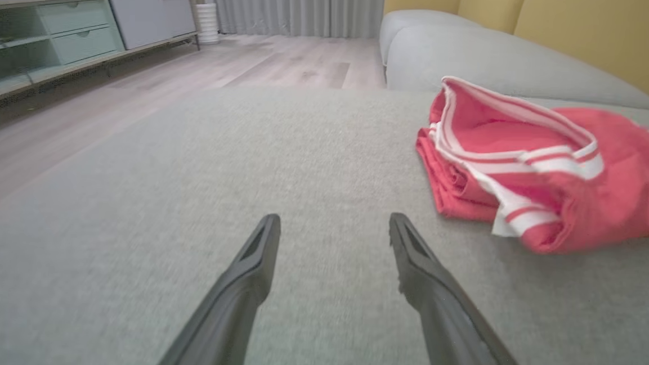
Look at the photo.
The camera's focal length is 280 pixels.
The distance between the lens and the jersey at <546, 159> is 5.5 in.
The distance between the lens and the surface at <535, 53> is 31.5 in.
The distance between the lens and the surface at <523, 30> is 50.8 in.
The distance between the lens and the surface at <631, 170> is 6.2 in.
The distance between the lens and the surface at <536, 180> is 5.6 in.
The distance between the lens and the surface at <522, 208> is 5.7 in.
